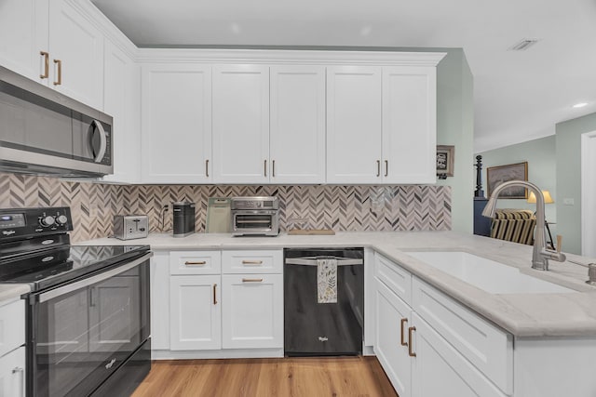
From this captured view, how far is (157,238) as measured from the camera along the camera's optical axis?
2.23 meters

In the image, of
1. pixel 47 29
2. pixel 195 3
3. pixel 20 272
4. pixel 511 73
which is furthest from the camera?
pixel 511 73

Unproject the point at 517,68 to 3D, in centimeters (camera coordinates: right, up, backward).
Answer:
(236, 140, -309)

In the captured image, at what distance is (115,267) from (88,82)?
115cm

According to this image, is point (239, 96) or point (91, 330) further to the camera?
point (239, 96)

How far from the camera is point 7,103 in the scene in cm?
115

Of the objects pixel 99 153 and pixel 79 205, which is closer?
pixel 99 153

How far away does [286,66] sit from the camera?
227 cm

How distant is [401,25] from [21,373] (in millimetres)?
2981

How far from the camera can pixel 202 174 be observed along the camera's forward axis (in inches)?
89.3

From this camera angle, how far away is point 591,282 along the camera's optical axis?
100 centimetres

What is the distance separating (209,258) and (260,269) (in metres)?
0.36

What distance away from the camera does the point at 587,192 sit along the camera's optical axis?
15.9ft

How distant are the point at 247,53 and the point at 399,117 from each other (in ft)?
4.30

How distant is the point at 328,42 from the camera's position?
255 cm

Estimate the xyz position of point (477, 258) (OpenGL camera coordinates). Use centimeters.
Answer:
(104, -35, -168)

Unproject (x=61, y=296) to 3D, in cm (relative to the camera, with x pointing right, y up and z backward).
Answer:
(-96, -40, -117)

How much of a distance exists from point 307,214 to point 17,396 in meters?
2.02

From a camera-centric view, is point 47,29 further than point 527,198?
No

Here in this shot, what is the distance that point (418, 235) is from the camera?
93.6 inches

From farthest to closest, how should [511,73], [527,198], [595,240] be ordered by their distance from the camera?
[527,198], [595,240], [511,73]

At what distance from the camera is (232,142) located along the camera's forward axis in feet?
7.47

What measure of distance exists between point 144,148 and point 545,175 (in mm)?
8234
